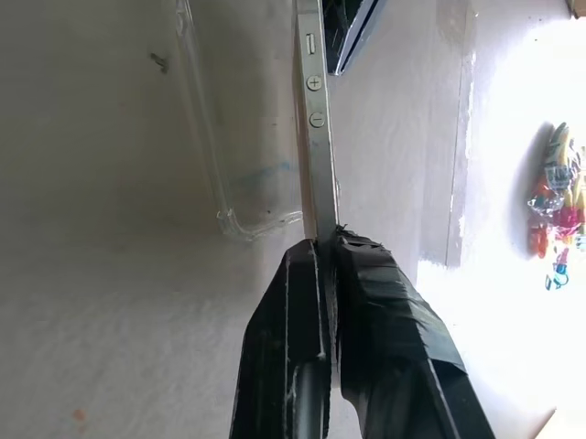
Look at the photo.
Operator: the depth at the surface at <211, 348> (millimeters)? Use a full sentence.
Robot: From the viewpoint of this photo, the surface at <211, 348> is 120 mm away.
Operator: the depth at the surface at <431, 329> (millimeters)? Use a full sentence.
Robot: From the viewpoint of this photo, the surface at <431, 329> is 61 mm away.
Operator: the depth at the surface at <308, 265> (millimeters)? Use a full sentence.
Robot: From the viewpoint of this photo, the surface at <308, 265> is 74 mm away.
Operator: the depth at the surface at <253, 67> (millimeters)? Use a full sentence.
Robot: From the viewpoint of this photo, the surface at <253, 67> is 131 mm away.
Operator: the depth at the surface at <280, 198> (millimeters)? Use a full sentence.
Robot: From the viewpoint of this photo, the surface at <280, 198> is 143 mm away.
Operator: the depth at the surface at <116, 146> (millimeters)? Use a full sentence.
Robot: From the viewpoint of this photo, the surface at <116, 146> is 100 mm away.
